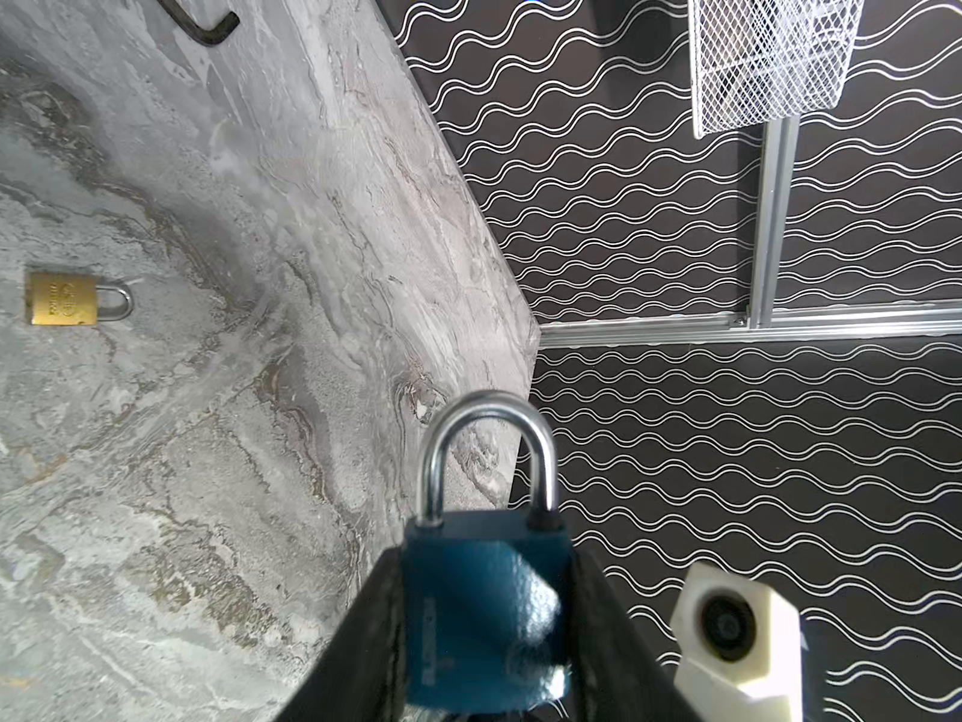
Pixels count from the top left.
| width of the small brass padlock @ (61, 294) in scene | 2.4 cm |
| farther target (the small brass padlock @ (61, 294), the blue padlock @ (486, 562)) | the small brass padlock |
